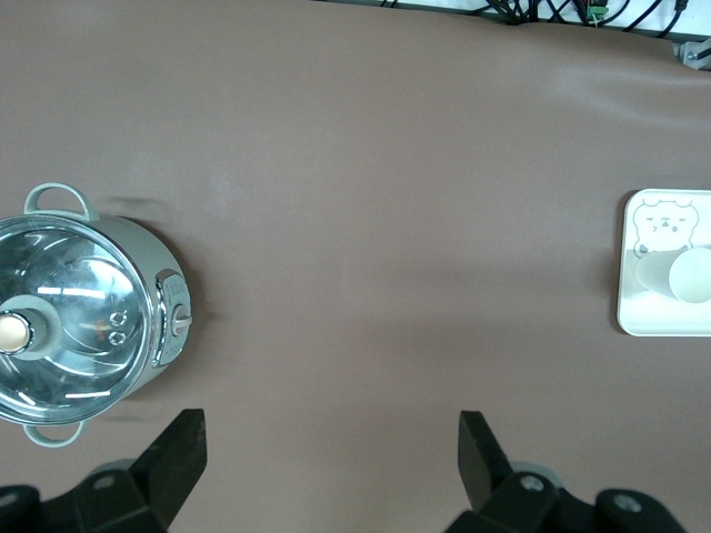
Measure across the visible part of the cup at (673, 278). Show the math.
Real size ~ 6.5 cm
Edges: (673, 251), (673, 298)
Size in the image = 298 - 251 = 47 px
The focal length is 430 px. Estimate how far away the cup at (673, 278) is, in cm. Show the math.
Depth = focal length * real size / size in the image = 430 * 6.5 / 47 = 59.5 cm
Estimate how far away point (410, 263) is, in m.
0.63
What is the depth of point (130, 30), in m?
0.58
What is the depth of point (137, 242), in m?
0.53
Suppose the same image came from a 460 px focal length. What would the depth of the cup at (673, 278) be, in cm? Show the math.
Depth = focal length * real size / size in the image = 460 * 6.5 / 47 = 63.6 cm
